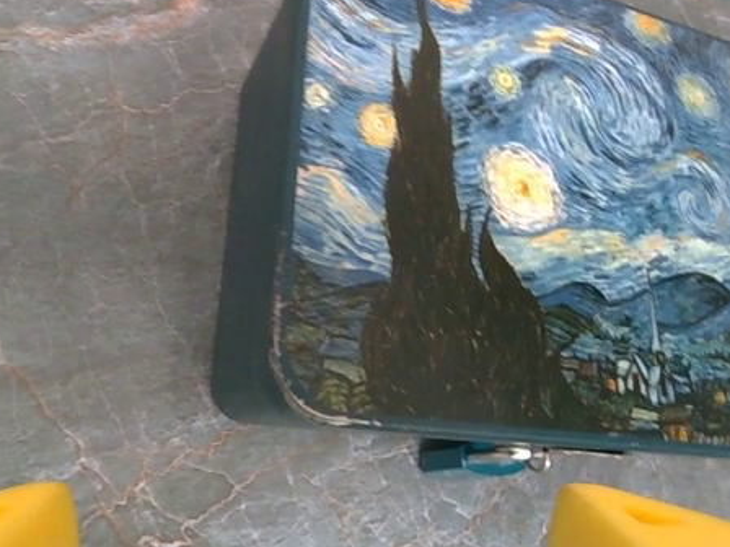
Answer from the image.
pixel (13,18) depth value (centimeters)	19.3
pixel (525,137) depth value (centimeters)	16.7
pixel (7,113) depth value (centimeters)	18.5
pixel (300,378) depth value (centimeters)	12.6
pixel (634,531) depth value (centimeters)	7.8
pixel (406,20) depth value (centimeters)	16.0
camera range to pixel (589,489) (centimeters)	8.9
Euclidean pixel (525,137)–pixel (7,113) (centimeters)	15.1
